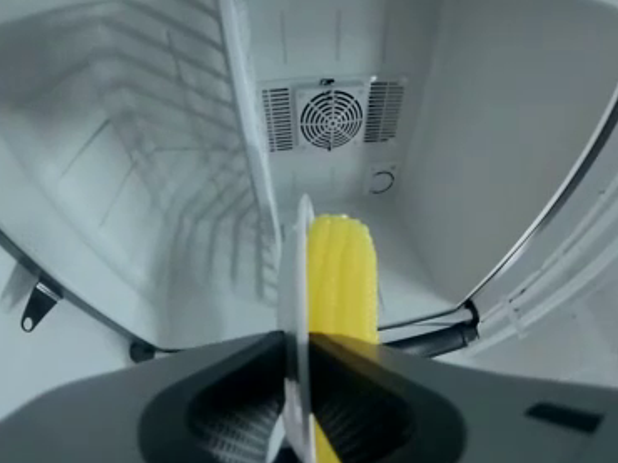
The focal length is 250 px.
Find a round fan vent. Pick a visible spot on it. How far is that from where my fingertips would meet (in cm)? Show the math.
Where the fingertips would meet: pixel (320, 327), depth ~ 11.0 cm
Round fan vent: pixel (329, 119), depth ~ 30.8 cm
Forward = object depth - fingertip depth = 30.8 - 11.0 = 19.8 cm
Right of the fingertips ~ 2.6 cm
Down from the fingertips ~ -17.1 cm
Straight-line distance = sqrt(forward**2 + right**2 + down**2) = sqrt(19.8**2 + 2.6**2 + (-17.1)**2) = 26.3 cm
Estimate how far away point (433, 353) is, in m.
0.294
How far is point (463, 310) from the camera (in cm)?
31.2
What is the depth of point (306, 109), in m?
0.296
